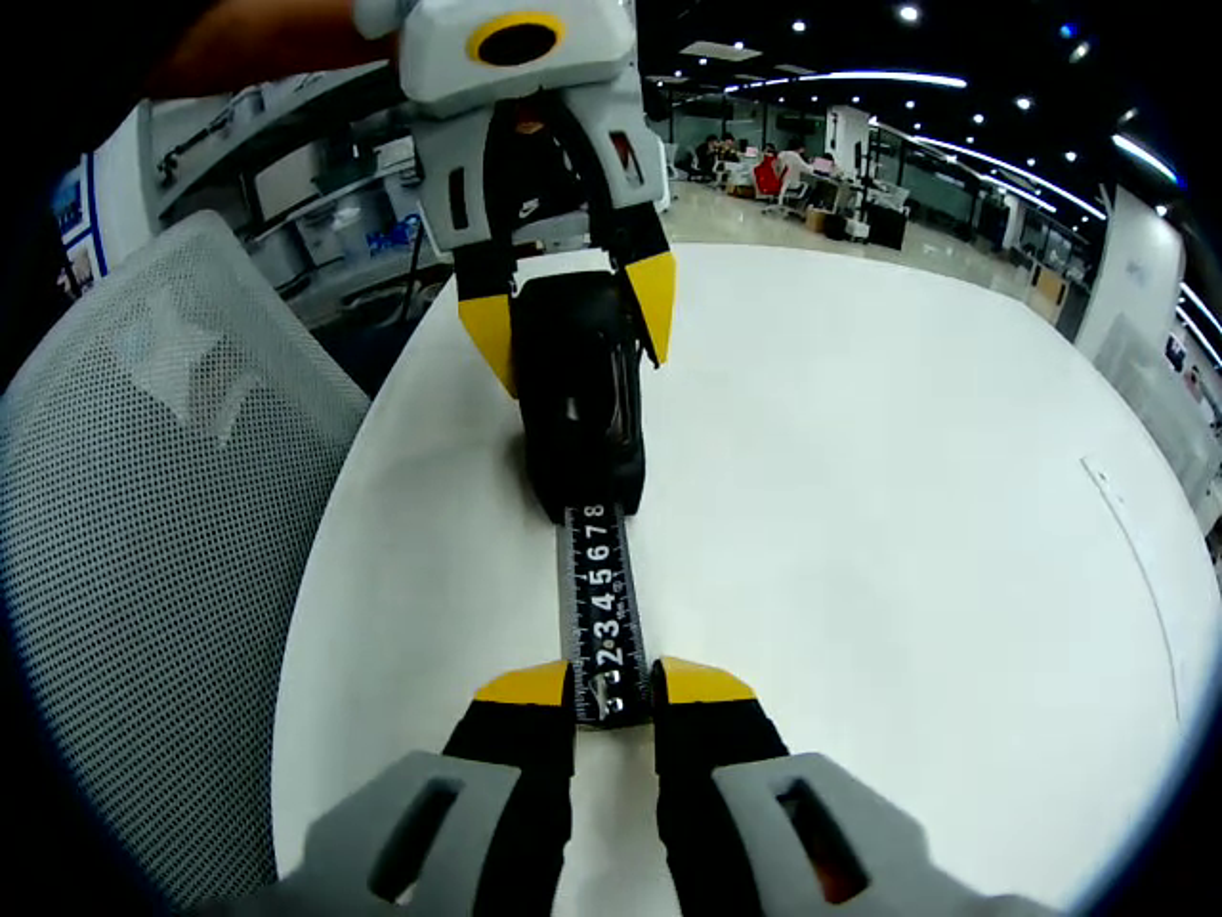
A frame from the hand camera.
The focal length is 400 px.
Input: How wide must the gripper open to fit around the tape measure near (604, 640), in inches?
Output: Approx. 1.0 inches.
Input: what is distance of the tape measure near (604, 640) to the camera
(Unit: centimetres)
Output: Approx. 12.4 centimetres.
